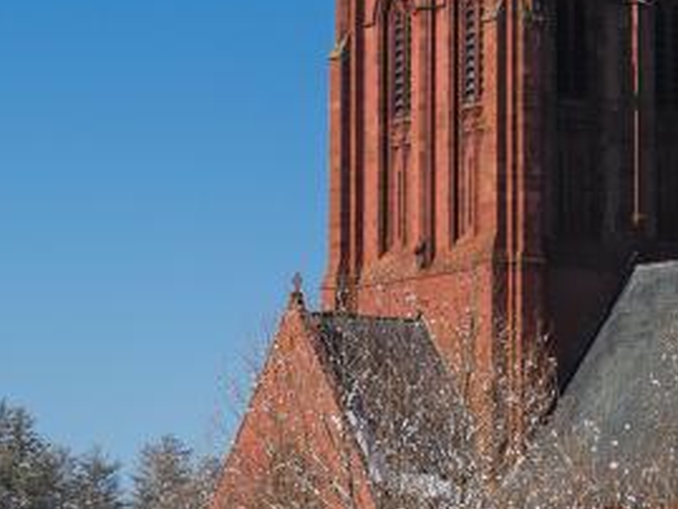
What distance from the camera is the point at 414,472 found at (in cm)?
4070

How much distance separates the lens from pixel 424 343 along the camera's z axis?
5574 centimetres

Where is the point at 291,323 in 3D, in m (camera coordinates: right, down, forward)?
(-0.96, 1.40, 53.24)

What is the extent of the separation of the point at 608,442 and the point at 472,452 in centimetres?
1343

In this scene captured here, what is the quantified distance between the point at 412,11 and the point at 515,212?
6435 mm

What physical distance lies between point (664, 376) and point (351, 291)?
954 centimetres

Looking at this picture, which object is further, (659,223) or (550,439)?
(659,223)

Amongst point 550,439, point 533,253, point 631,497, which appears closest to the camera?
point 631,497

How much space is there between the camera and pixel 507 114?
5680cm

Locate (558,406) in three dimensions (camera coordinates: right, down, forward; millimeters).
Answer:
(4578, 3182, 55022)

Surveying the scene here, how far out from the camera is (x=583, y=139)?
58.3m

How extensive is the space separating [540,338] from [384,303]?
23.4 ft

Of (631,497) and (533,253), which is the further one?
(533,253)

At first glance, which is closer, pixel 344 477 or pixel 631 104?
pixel 344 477

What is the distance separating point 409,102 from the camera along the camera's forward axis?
5987 centimetres

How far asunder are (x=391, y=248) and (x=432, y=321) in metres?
3.13

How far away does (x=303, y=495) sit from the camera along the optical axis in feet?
134

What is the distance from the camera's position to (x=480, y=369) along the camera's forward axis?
46.8m

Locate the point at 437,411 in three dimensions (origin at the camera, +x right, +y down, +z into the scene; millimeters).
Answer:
(1604, 2568, 43000)

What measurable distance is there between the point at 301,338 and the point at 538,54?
9.10 meters

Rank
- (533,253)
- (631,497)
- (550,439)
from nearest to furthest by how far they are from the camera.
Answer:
(631,497)
(550,439)
(533,253)

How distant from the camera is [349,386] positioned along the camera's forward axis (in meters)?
49.7

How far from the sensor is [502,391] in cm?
4343
